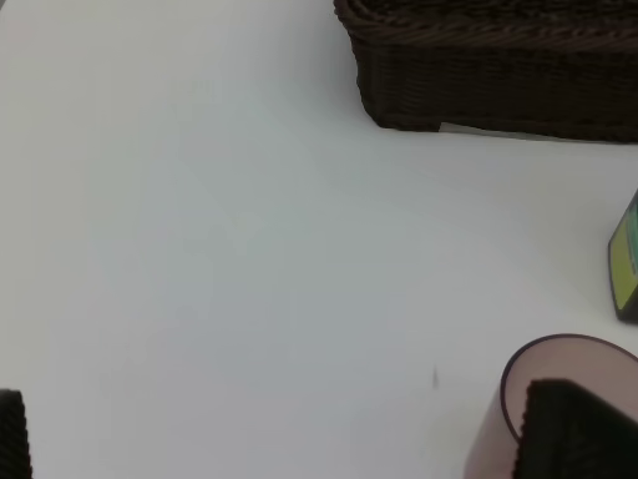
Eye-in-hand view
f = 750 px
If the gripper moves 0.26 metres in the direction it points, is it still short of the translucent purple-brown cup, or not?
[a] Yes
[b] No
Answer: b
Is the target, the translucent purple-brown cup, left or right of where the fingers are?
[a] left
[b] right
Answer: b
The deep dark brown basket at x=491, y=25: how far above or below the gripper axis, as the wrist camera sees it?
Answer: 0.007 metres up
